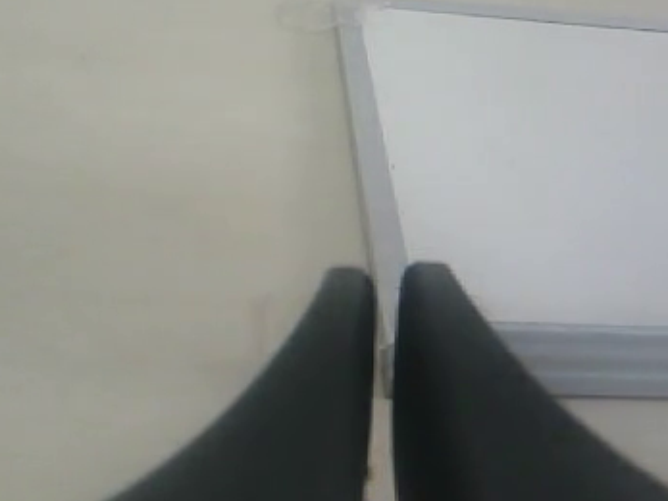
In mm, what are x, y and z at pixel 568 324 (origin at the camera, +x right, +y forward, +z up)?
(87, 353, -27)

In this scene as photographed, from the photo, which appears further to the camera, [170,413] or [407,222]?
[407,222]

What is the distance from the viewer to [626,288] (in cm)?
38.4

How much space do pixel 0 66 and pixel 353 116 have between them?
6.96 inches

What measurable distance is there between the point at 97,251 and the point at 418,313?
0.992ft

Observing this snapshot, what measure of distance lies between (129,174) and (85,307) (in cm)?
8.1

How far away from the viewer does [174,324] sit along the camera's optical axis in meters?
0.36

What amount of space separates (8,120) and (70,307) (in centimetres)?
12.5

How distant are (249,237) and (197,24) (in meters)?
0.19

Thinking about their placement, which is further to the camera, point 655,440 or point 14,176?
point 14,176

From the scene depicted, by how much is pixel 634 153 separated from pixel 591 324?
0.14 meters

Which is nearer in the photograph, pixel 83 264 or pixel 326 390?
pixel 326 390

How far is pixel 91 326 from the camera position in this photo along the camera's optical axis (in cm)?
35.8

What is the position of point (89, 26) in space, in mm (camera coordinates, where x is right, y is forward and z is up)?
(-135, 523, 124)

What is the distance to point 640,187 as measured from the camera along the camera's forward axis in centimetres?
44.0

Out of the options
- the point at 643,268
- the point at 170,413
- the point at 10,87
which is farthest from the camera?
the point at 10,87

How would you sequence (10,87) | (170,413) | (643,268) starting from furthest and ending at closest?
(10,87)
(643,268)
(170,413)

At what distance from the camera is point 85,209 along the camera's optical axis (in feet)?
1.33

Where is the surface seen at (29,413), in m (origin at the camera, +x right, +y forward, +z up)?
(-0.099, 0.329, -0.052)

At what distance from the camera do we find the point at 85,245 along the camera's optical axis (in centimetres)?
38.8

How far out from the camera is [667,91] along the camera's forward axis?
524 millimetres

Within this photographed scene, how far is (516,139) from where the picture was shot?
462 millimetres

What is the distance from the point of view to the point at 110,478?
12.27 inches
